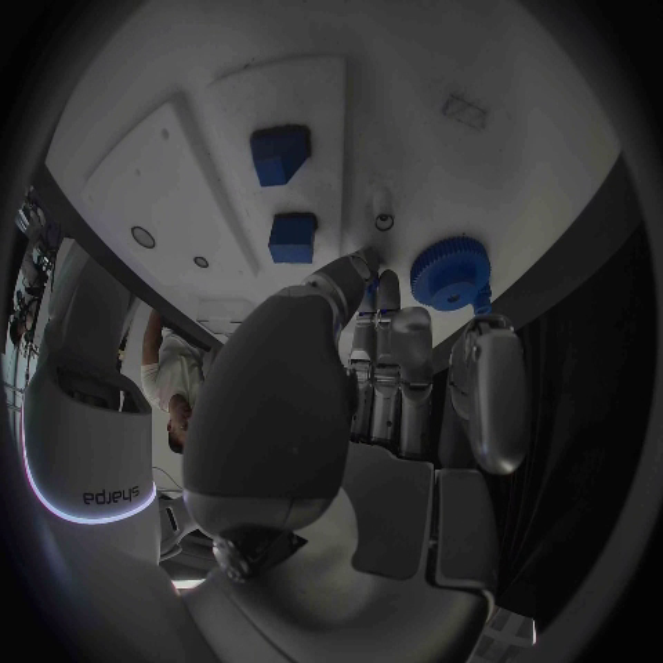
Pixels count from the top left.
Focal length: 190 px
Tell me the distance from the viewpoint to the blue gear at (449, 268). 103 mm
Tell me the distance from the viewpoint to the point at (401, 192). 81 mm
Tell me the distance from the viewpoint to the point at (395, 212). 91 mm
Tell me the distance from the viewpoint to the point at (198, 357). 1129 mm
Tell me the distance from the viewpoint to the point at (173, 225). 86 mm
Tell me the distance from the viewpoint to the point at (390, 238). 107 mm
